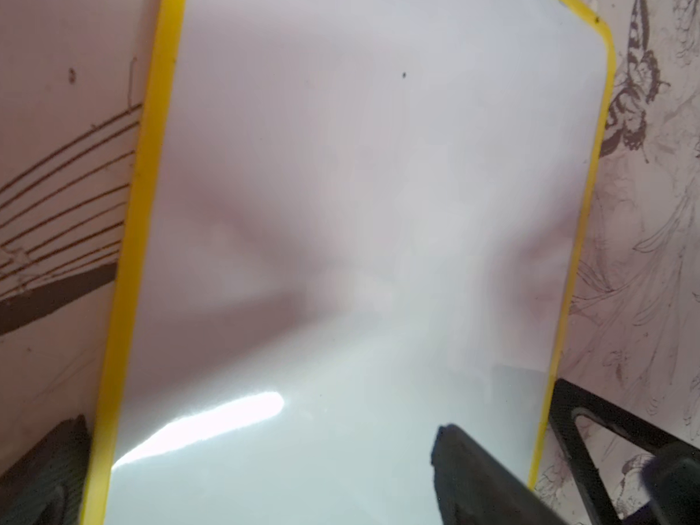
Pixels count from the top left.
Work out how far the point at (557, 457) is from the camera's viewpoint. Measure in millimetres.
Around 248 mm
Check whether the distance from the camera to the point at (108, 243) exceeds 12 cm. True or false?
False
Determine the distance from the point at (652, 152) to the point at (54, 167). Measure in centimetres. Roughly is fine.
Around 30 cm
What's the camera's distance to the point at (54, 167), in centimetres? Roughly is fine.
Around 7 cm
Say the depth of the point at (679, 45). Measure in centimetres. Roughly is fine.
Around 26 cm
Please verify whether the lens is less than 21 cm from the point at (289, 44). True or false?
True
